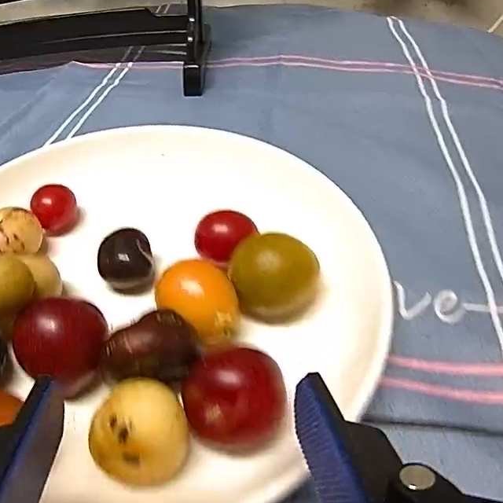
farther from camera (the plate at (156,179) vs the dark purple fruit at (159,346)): The plate.
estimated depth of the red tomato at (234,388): 16.3 centimetres.
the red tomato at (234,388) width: 3.6 centimetres.
